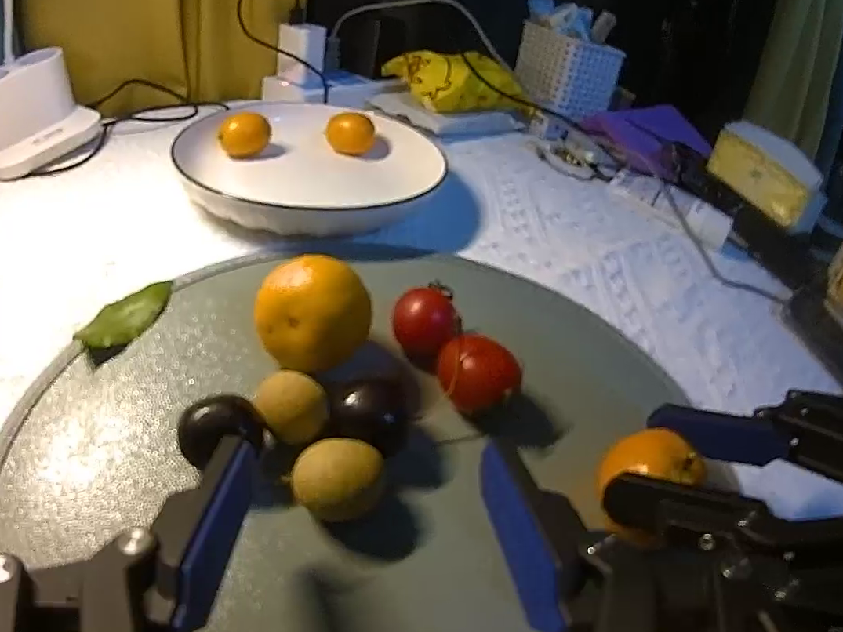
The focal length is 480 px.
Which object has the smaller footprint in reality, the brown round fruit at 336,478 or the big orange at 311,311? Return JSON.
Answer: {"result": "brown round fruit"}
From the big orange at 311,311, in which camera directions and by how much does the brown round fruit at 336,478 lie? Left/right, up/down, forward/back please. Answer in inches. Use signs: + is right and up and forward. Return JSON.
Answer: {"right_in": 0.4, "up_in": -1.9, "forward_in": -1.2}
